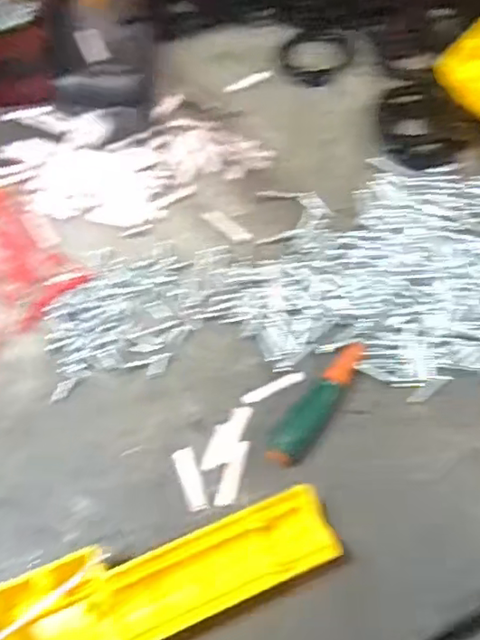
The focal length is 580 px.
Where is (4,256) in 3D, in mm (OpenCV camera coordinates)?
(-140, -38, 349)

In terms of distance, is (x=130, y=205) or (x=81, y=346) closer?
(x=81, y=346)

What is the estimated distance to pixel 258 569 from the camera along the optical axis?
0.25 meters

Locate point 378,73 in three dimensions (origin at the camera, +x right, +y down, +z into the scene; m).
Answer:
(0.096, -0.171, 0.407)

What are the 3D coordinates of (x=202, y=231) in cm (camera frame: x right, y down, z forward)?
(-2.3, -5.4, 35.6)

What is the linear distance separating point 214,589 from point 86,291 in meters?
0.18

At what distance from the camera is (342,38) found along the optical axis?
43.0cm

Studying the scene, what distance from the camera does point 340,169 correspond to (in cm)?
37.3

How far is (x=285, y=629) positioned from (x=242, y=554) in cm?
4.0

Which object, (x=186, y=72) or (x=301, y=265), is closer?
(x=301, y=265)

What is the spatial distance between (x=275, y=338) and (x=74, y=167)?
0.17 m

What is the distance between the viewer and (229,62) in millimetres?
421

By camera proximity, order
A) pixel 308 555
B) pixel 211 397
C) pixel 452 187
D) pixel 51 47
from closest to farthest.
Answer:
1. pixel 308 555
2. pixel 211 397
3. pixel 452 187
4. pixel 51 47

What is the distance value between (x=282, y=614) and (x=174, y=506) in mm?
71

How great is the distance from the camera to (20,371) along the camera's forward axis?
0.32m

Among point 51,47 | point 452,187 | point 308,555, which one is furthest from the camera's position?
point 51,47

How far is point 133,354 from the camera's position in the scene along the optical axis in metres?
0.32

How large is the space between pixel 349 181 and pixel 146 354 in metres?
0.17

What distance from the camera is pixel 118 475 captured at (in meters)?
0.29

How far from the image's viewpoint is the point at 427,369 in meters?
0.31

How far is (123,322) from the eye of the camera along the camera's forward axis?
0.33 metres

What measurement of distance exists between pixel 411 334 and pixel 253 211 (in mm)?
123
